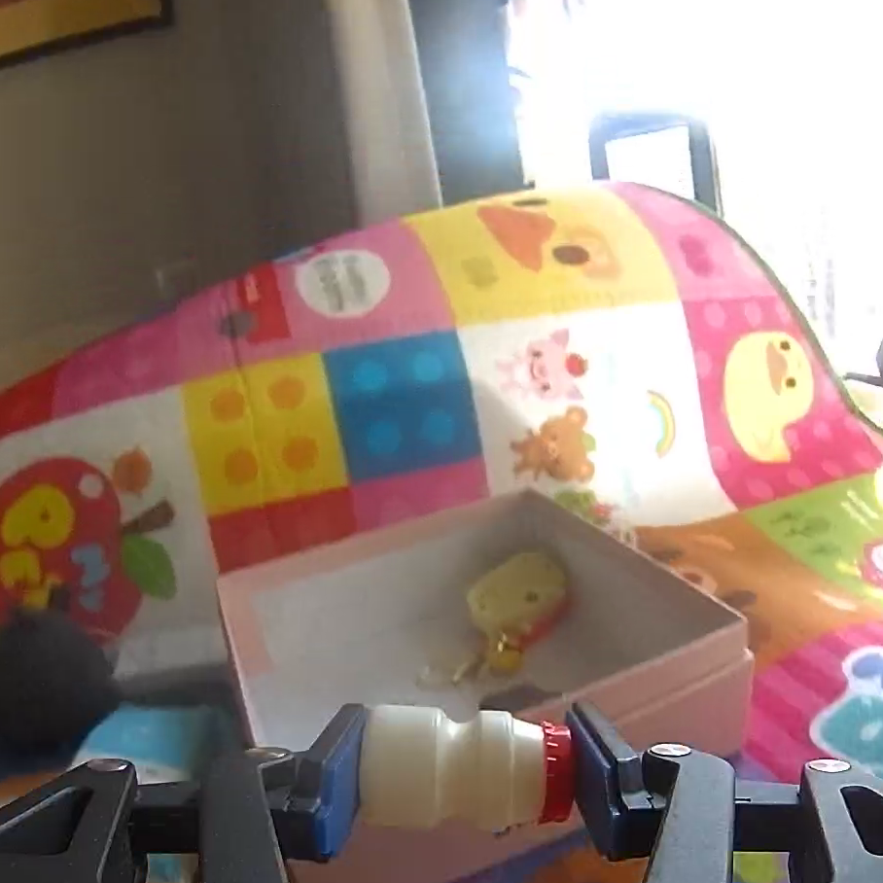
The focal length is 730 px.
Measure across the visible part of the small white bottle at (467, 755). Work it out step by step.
Physical size ≈ 2.0 cm
Opposite edges: (464, 820), (469, 720)
Size in pixels = √((469 − 464)² + (820 − 720)²) = 100 px
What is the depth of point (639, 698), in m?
0.263
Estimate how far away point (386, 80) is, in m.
0.651
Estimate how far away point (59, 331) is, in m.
0.991
